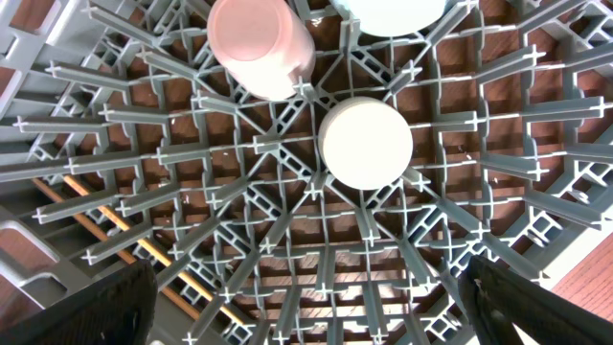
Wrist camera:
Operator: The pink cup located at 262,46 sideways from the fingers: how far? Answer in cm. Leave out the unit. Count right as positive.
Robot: -2.6
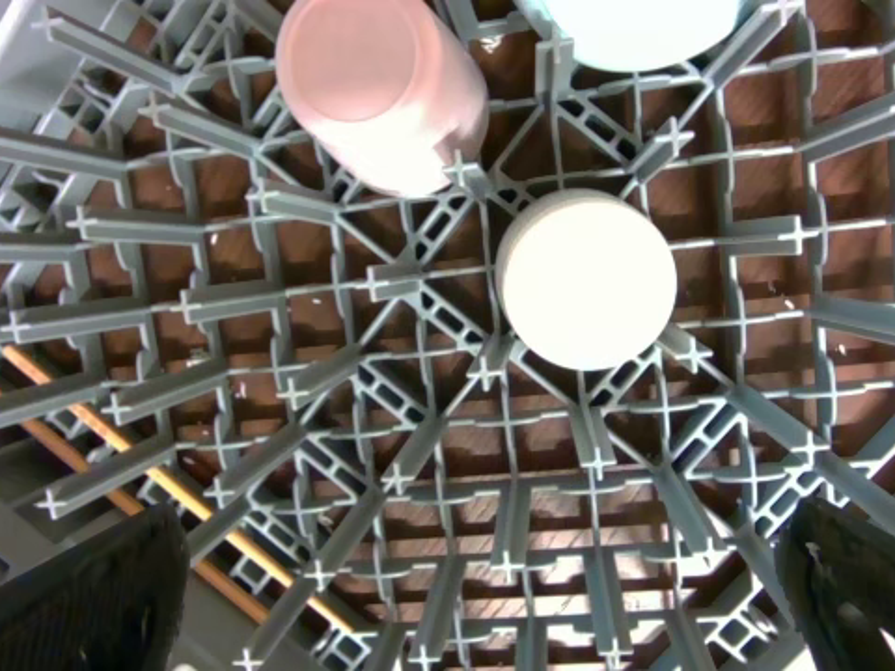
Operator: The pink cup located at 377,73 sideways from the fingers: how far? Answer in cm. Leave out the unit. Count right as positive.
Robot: -3.2
